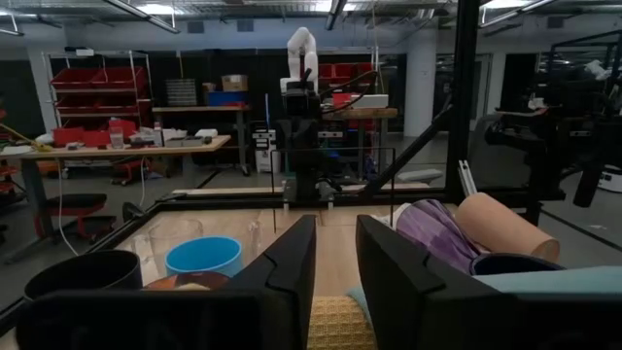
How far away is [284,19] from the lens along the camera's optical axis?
535.0 cm

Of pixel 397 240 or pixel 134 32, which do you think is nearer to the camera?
pixel 397 240

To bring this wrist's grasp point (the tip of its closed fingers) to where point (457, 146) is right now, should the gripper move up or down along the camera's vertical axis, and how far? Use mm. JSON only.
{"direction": "up", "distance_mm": 94}

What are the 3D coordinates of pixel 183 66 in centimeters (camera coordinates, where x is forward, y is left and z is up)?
(488.8, 202.9, 173.7)

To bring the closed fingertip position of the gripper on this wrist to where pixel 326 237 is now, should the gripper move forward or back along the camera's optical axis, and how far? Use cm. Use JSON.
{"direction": "forward", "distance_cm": 40.5}

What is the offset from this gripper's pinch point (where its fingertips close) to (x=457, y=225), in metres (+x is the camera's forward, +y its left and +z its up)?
(0.411, -0.230, -0.059)

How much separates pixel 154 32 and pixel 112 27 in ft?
2.25

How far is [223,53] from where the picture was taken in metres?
4.91

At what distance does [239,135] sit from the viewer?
478.8cm

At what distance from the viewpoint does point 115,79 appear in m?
4.59

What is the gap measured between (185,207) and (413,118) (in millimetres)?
5626

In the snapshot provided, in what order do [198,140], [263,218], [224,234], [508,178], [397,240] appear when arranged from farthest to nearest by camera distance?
[198,140], [508,178], [263,218], [224,234], [397,240]

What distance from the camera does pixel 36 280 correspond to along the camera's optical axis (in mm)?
250

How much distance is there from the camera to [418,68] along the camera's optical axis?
570.6cm

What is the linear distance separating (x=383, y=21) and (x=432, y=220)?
593.5 cm

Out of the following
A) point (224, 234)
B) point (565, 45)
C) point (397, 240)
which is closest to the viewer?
point (397, 240)

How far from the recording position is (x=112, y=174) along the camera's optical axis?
4288 millimetres

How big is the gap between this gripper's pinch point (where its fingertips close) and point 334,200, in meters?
0.67

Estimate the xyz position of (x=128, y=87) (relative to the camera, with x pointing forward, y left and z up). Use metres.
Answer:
(4.561, 2.694, 1.327)

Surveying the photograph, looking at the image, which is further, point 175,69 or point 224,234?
point 175,69

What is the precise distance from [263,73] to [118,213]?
9.736ft

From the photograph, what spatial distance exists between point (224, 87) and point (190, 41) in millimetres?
1166

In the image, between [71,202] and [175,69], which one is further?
[175,69]

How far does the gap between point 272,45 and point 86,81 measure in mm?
2872

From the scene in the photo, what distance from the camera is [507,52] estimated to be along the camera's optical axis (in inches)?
212.73

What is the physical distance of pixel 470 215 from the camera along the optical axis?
1.628ft

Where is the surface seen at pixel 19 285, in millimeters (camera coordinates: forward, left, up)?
(2062, 1939, -711)
